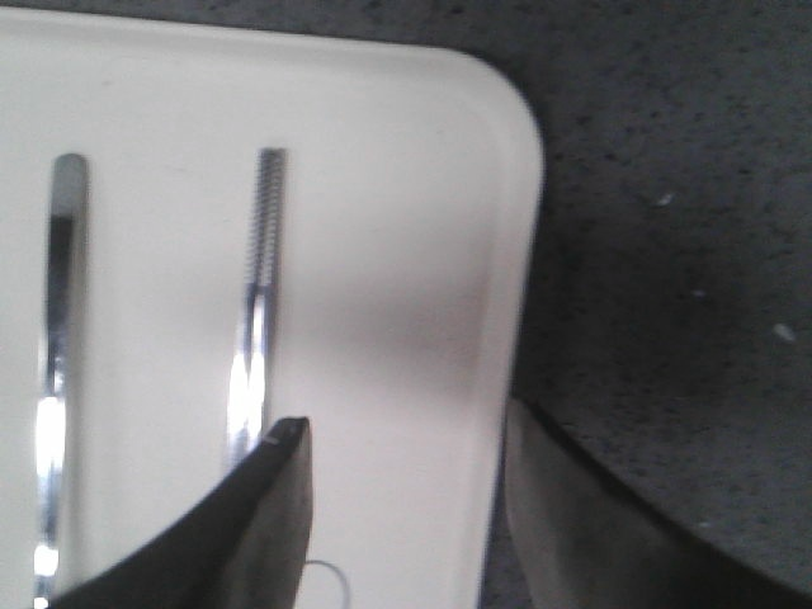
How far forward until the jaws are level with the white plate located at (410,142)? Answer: I'd say 9.3 cm.
